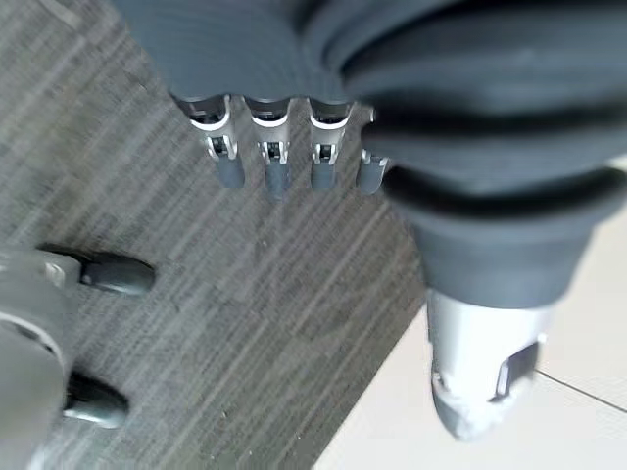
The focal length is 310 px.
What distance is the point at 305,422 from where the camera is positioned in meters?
0.733

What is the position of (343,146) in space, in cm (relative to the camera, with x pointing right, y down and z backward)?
(5.3, -23.4, -66.3)

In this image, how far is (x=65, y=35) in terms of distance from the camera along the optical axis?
49.6 centimetres

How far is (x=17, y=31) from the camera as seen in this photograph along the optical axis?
1.559 ft

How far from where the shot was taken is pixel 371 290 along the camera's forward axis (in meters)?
0.732

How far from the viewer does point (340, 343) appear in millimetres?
728

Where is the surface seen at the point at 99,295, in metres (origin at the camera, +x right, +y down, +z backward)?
(-0.408, 0.079, -0.567)

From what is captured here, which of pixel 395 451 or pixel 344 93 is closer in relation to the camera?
pixel 344 93

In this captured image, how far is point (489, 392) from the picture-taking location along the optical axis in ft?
0.212

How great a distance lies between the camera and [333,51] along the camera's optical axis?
5.5 cm

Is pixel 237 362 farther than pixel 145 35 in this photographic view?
Yes

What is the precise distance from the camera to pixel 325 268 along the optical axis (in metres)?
0.689

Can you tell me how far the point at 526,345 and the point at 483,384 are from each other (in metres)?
0.013

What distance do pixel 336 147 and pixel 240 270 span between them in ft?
1.713

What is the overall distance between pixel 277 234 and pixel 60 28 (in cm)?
49.8

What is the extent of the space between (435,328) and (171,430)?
75.2 centimetres

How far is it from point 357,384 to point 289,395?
0.564 feet

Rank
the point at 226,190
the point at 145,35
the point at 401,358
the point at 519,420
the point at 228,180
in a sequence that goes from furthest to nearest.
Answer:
the point at 401,358 → the point at 226,190 → the point at 519,420 → the point at 228,180 → the point at 145,35

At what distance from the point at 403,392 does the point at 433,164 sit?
740 mm

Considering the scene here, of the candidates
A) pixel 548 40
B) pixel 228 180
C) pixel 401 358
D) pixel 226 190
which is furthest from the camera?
pixel 401 358

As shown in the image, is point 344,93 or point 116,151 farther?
point 116,151

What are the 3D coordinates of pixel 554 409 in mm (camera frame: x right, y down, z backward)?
(356, 237, -455)

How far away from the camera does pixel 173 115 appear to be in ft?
1.838
